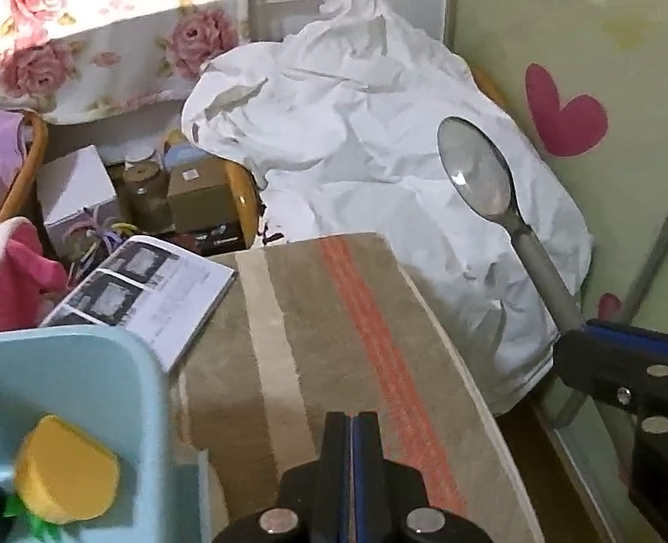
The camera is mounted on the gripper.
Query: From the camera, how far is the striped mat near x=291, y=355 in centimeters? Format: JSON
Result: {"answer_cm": 44.5}
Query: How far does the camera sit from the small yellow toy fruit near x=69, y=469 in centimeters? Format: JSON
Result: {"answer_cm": 28.3}
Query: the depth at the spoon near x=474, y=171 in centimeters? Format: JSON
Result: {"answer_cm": 17.9}
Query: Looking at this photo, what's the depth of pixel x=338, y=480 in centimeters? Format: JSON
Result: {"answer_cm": 9.0}
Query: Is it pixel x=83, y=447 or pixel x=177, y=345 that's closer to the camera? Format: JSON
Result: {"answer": "pixel x=83, y=447"}
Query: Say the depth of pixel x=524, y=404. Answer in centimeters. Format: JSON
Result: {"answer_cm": 106.2}
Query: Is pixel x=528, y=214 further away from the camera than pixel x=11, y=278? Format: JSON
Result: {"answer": true}
